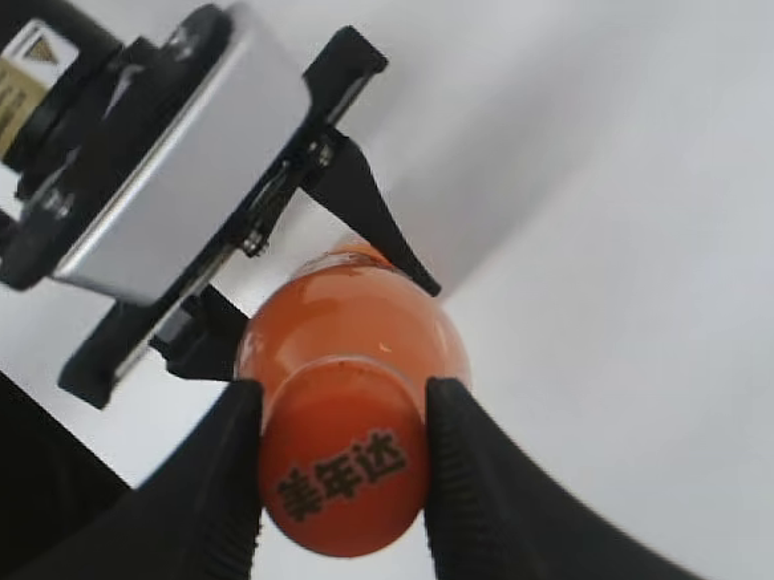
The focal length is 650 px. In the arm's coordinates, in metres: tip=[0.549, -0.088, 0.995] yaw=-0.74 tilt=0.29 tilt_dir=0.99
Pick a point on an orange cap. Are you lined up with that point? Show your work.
Orange cap: at (343, 458)
Going straight down, the gripper lands at: (345, 430)
Offset right in the image: about 0.000 m
Offset up in the image: about 0.000 m
Image right, in the arm's axes = (cos(yaw), sin(yaw)) = (cos(-0.74), sin(-0.74)) = (0.738, -0.674)
Image up, in the arm's axes = (-sin(yaw), cos(yaw)) = (0.674, 0.738)
Move = offset right * image right + offset up * image up = 0.000 * (0.738, -0.674) + 0.000 * (0.674, 0.738) = (0.000, 0.000) m
Goal = tip + move = (0.549, -0.088) + (0.000, 0.000) = (0.549, -0.088) m
Length of the move = sqrt(0.000^2 + 0.000^2) = 0.000 m
Lined up (within 0.02 m)? 0.000 < 0.02, so yes
